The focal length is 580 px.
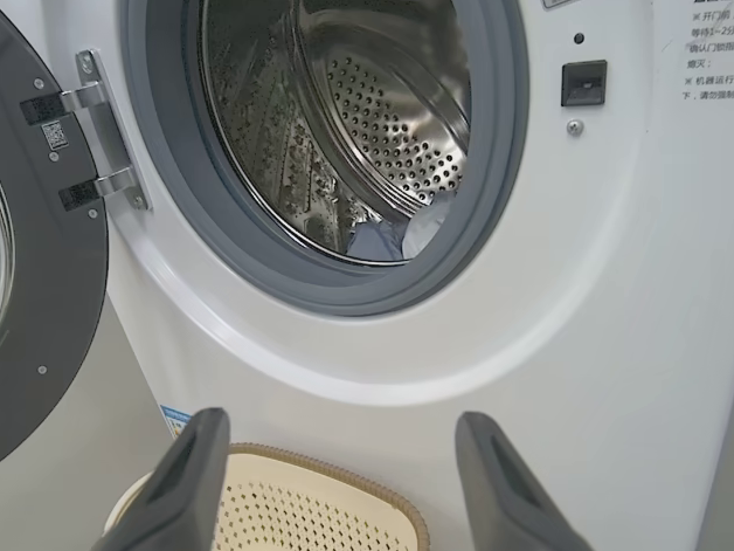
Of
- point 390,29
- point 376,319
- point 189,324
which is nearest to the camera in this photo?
point 376,319

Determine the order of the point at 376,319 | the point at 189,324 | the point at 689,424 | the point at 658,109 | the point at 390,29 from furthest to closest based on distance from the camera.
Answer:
1. the point at 390,29
2. the point at 189,324
3. the point at 376,319
4. the point at 689,424
5. the point at 658,109

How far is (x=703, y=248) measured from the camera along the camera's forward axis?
29.6 cm

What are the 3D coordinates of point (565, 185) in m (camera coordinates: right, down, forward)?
(0.110, -0.050, 0.334)

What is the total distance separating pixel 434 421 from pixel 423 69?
0.420 m

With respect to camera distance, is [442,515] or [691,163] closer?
[691,163]

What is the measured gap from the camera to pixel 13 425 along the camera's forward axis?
0.451 meters

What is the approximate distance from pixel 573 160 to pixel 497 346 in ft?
0.442

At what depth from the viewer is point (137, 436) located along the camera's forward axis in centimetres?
82.2

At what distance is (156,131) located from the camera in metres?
0.474

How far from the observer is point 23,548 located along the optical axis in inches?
25.29

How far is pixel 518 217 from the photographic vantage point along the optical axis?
0.357 metres

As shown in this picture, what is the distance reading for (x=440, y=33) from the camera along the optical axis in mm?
641

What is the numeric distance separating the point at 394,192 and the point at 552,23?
1.359 feet

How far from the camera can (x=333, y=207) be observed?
0.649m

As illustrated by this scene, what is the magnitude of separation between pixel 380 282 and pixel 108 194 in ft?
0.843

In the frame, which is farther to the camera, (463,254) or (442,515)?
(442,515)

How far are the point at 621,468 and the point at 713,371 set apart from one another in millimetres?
96

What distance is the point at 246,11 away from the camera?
1.929 ft

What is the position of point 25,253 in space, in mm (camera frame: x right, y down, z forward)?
(-273, -19, 439)

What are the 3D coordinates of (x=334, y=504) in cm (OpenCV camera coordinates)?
(-3.0, 21.7, 52.1)

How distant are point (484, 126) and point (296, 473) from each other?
367 mm

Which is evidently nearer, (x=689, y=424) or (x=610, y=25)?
(x=610, y=25)
